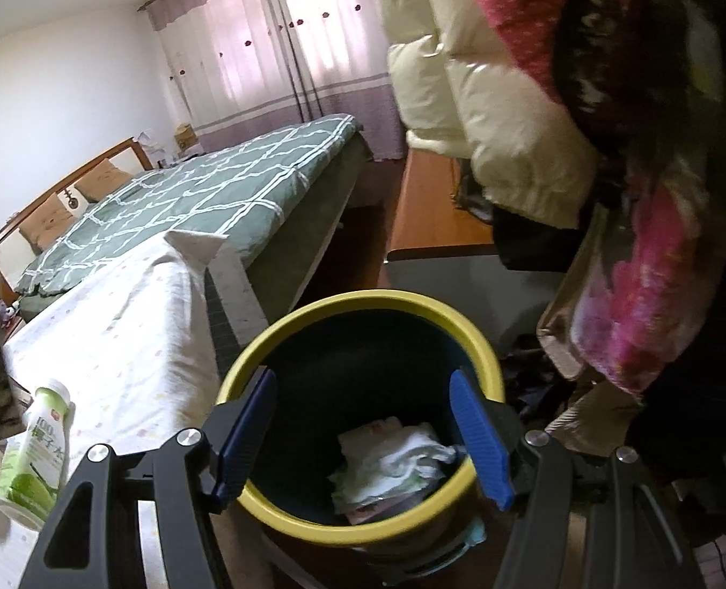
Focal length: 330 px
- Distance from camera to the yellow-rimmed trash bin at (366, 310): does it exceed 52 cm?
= Nope.
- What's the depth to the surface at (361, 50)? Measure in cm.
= 216.1
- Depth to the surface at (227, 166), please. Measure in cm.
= 161.8
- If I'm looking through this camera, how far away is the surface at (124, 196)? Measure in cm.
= 191.5
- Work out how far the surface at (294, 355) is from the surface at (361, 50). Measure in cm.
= 275.7
